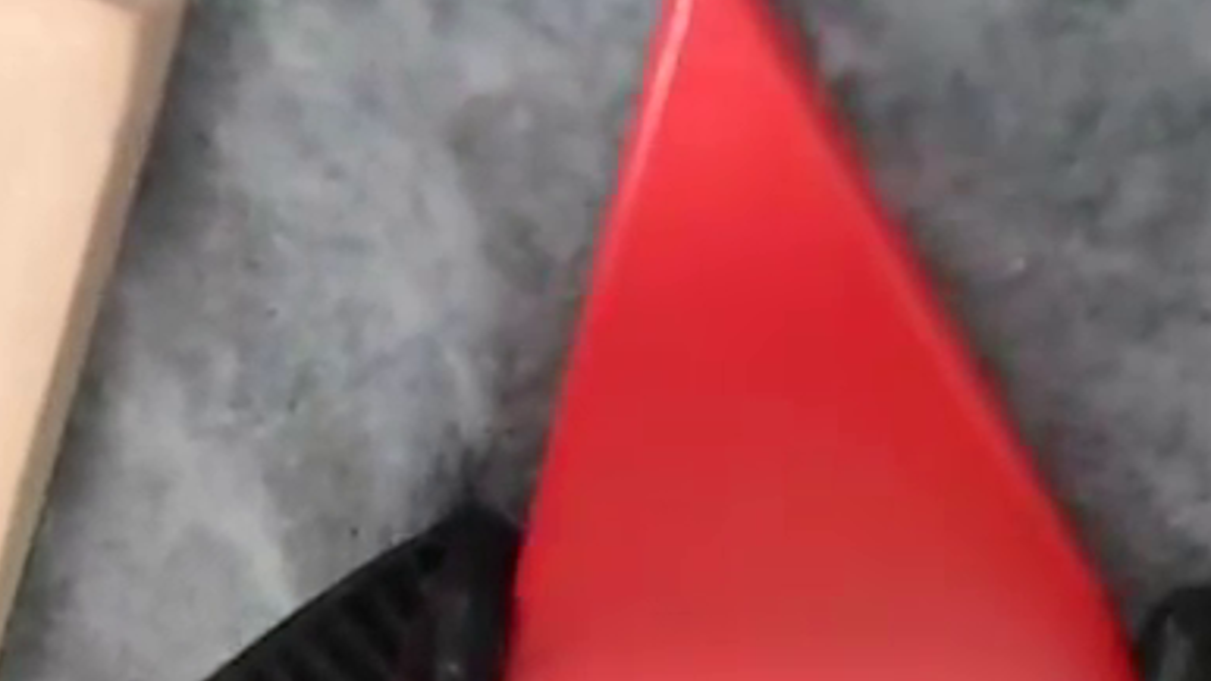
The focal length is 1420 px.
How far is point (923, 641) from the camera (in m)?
0.112
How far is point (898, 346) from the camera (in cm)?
9.9
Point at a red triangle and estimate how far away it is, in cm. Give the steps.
Location: (804, 582)
Opposite edges: (560, 414), (1073, 546)
Size in pixels = √((1073 - 560)² + (546 - 414)²) = 530 px
Physical size ≈ 4.0 cm
Depth = focal length × physical size / size in pixels = 1420 × 4.0 / 530 = 10.7 cm
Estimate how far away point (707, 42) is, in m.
0.091
